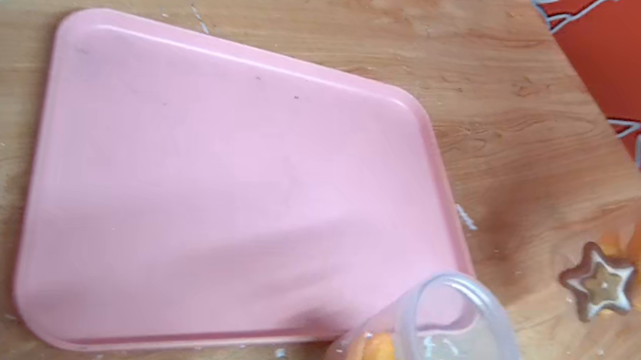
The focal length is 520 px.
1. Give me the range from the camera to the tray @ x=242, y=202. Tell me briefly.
Roughly 351 millimeters.
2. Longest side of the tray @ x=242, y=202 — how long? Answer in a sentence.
It's about 316 millimeters long.
